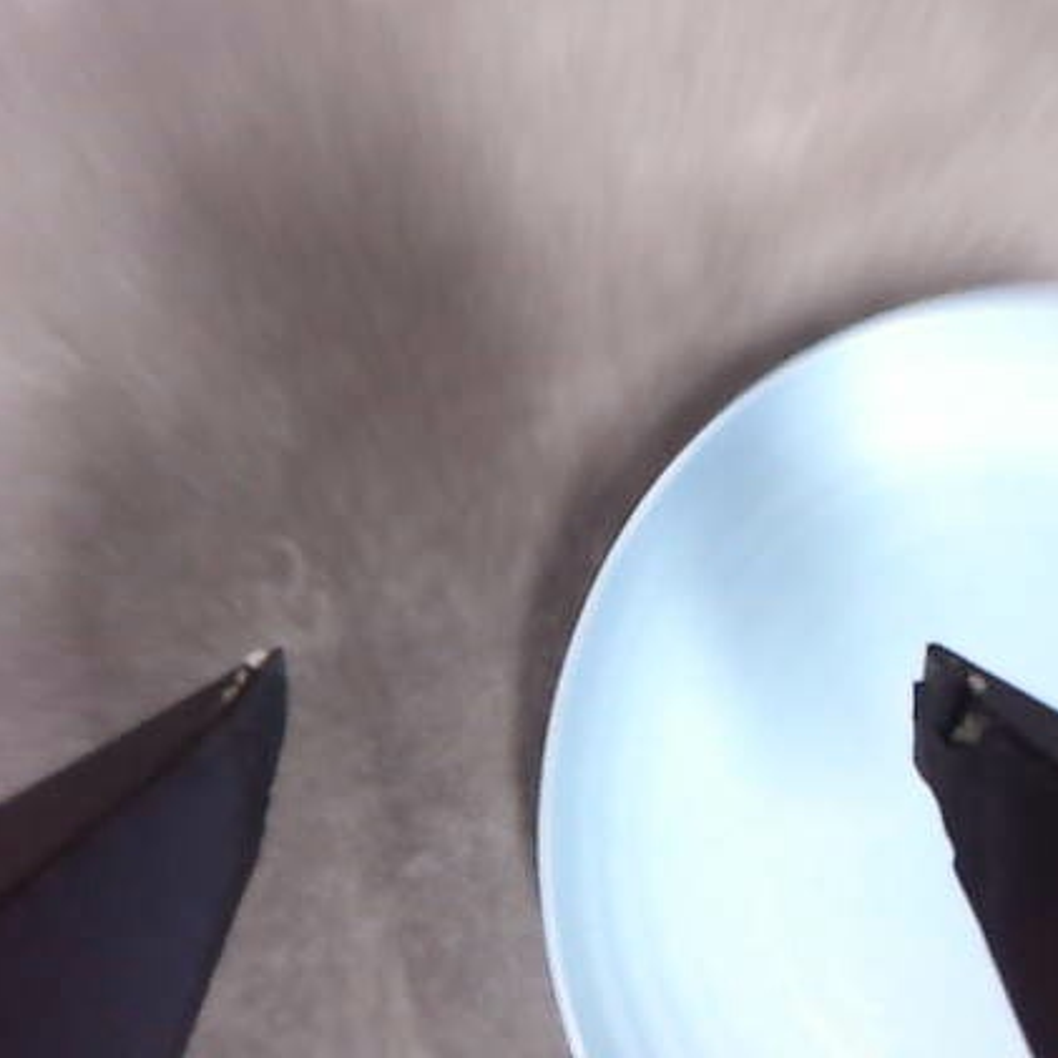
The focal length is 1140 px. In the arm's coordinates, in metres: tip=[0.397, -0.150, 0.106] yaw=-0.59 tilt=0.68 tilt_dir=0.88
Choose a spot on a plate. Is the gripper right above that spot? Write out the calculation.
Plate: at (885, 531)
Spot straight below the gripper: (570, 737)
Offset right in the picture ≈ 0.066 m
Offset up in the picture ≈ 0.042 m
Picture right, in the arm's axes = (cos(yaw), sin(yaw)) = (cos(-0.59), sin(-0.59)) = (0.831, -0.556)
Picture up, in the arm's axes = (-sin(yaw), cos(yaw)) = (0.556, 0.831)
Move = offset right × picture right + offset up × picture up = 0.066 × (0.831, -0.556) + 0.042 × (0.556, 0.831) = (0.078, -0.002) m
New position = tip + move = (0.397, -0.150) + (0.078, -0.002) = (0.475, -0.152) m
Distance to move = √(0.078² + (-0.002)²) = 0.078 m
Lined up (within 0.02 m)? 0.078 ≥ 0.02, so no
